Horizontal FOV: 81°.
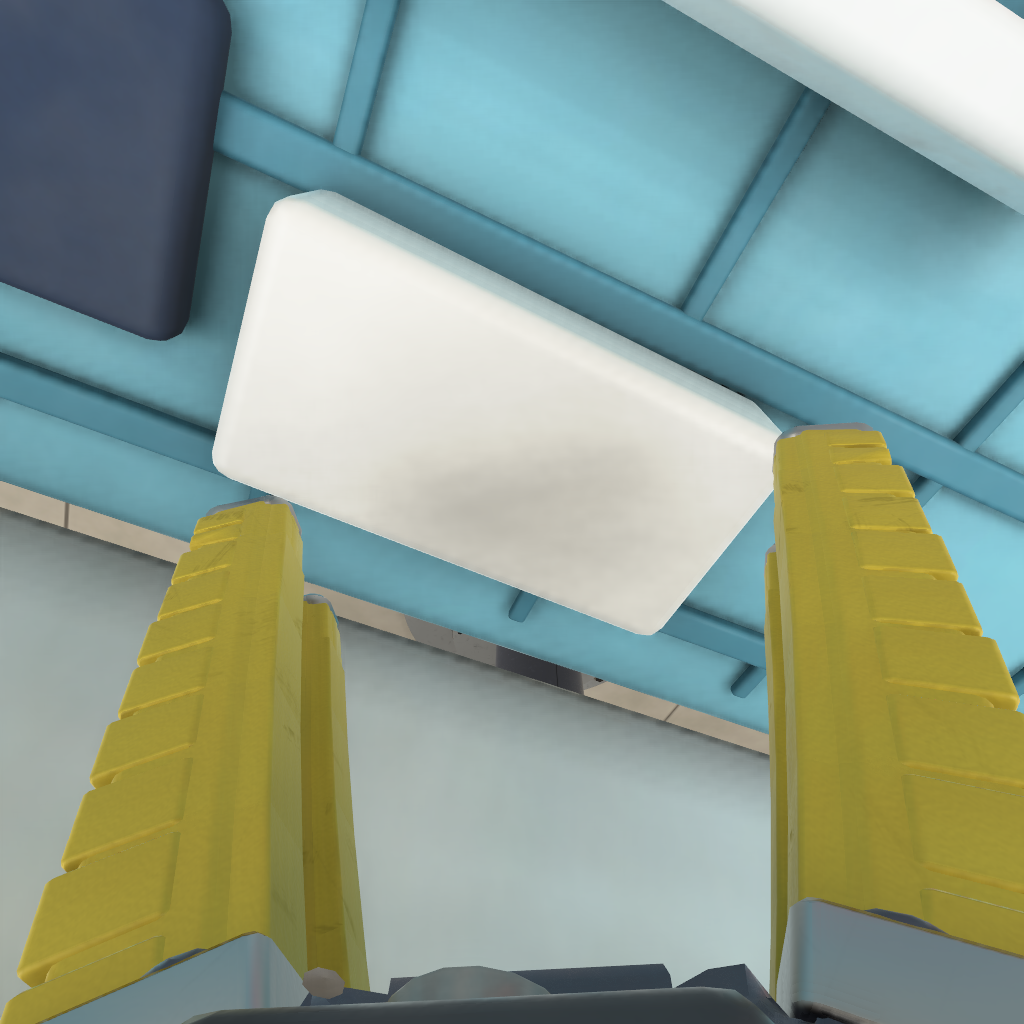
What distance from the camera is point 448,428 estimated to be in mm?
180

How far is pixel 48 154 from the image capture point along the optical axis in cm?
16.6

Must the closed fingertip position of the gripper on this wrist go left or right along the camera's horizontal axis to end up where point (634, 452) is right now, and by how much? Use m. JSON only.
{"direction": "right", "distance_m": 0.032}

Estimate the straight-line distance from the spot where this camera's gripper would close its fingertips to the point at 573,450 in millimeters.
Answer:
47

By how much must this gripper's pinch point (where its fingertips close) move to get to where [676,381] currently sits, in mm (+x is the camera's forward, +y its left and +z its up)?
(35, -44, 47)

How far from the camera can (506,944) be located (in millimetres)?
205

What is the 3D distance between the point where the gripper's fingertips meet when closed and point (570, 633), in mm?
146

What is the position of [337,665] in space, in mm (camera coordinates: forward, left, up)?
(142, 41, -36)

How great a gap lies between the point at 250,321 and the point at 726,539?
0.16m

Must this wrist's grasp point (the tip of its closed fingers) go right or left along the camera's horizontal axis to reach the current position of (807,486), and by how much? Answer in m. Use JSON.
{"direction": "right", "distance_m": 0.049}

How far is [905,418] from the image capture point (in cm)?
21.9

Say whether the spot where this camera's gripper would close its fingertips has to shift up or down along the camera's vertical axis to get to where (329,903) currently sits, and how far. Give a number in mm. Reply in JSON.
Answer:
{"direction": "down", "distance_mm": 51}

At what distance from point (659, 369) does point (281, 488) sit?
12.5 cm

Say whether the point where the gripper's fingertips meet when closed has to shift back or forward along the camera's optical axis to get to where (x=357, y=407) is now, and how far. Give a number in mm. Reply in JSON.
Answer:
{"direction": "forward", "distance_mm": 31}

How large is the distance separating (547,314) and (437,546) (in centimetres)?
8.3

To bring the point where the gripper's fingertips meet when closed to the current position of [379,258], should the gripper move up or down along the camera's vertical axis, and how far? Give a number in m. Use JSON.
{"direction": "up", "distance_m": 0.074}

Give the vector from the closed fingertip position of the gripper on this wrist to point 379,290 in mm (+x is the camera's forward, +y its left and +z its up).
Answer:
(13, 41, 67)

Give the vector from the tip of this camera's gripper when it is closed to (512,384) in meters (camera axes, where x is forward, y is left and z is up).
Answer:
(0.026, 0.005, 0.044)

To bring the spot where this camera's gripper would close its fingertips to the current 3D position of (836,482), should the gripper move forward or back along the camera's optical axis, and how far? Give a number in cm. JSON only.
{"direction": "back", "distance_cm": 3.8}

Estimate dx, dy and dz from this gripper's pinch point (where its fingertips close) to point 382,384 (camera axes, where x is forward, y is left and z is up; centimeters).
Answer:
(2.7, 4.3, 4.4)
